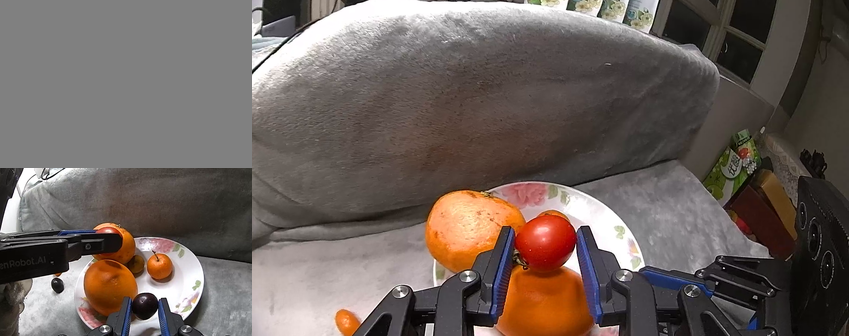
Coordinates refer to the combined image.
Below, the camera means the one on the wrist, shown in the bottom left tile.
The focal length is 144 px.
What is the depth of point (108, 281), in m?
0.15
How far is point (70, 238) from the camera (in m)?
0.09
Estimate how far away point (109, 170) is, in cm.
18.6
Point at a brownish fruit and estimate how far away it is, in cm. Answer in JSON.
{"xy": [136, 264], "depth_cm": 21.9}
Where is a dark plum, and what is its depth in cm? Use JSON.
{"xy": [145, 306], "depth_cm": 11.2}
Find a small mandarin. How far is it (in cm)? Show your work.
Pixel: (159, 266)
Endpoints: (146, 263), (172, 271)
Size in pixels = √((172 − 146)² + (271 − 263)²) = 27 px
True size ≈ 3.9 cm
Distance = focal length × true size / size in pixels = 144 × 3.9 / 27 = 20.8 cm
